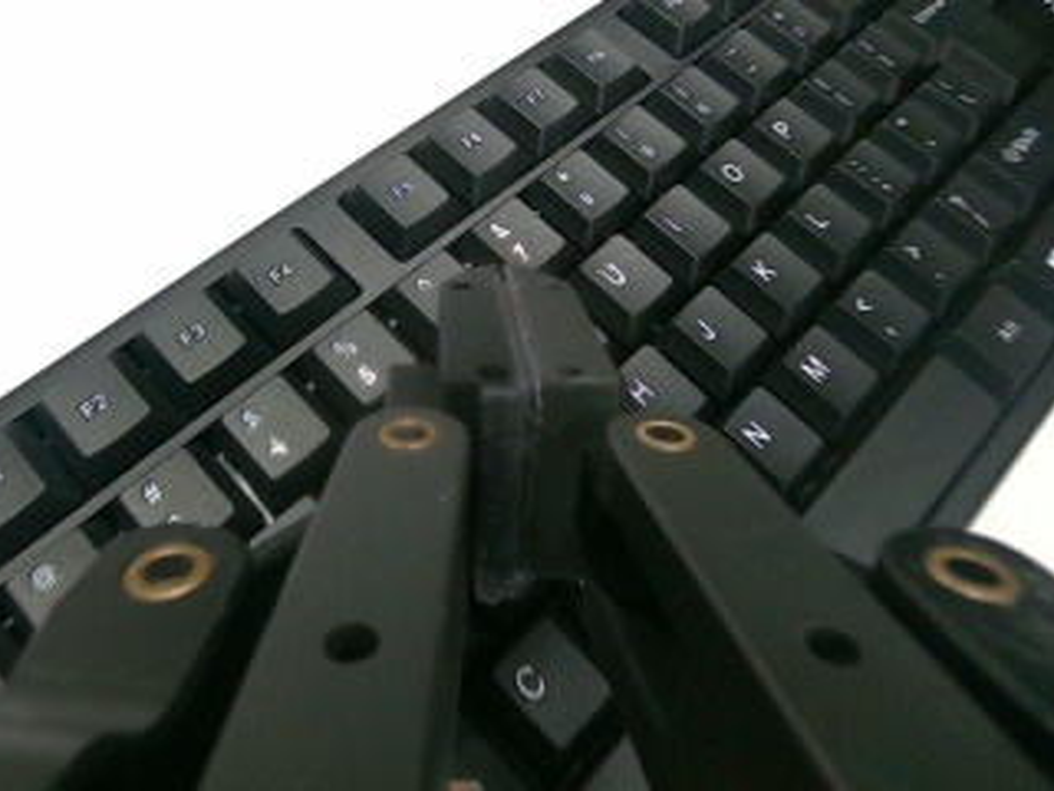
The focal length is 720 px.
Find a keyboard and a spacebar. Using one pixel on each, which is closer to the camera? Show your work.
Keyboard: at (818, 182), depth ≈ 15.0 cm
Spacebar: at (877, 502), depth ≈ 12.0 cm
Comparison: 12.0 < 15.0
Answer: spacebar
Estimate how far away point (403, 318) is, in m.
0.13
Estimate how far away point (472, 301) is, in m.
0.10
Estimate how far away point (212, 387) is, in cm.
11.9
